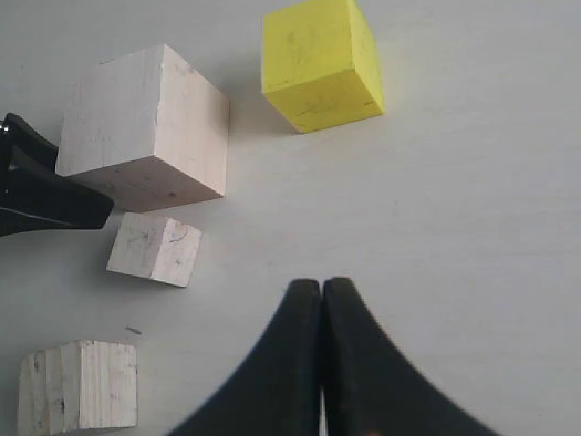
Should you shift left or right to be lined up with the small cube at (76, 385)? Tell me briefly. Answer: Left, as far as I can tell.
How far must I translate sideways so my jaws align with the large cube at (145, 122)? Roughly is fine. Tell me briefly. Answer: Around 10 cm to the left.
How far forward until the jaws are level with the small cube at (76, 385)? Roughly is fine. Tell me briefly. Answer: Roughly 16 cm.
To point directly at the small cube at (76, 385), which way does the arm need to shift in the wrist camera view, upward or downward? Tell me briefly. Answer: The gripper should go down.
Robot self-check: advance 37 cm in gripper direction; still short of the yellow cube at (320, 53)? Reply YES or NO. Answer: NO
Forward distance along the gripper's pointing direction, fingertips to the large cube at (145, 122)? Roughly is fine. Tell me briefly. Answer: About 22 cm, forward only.
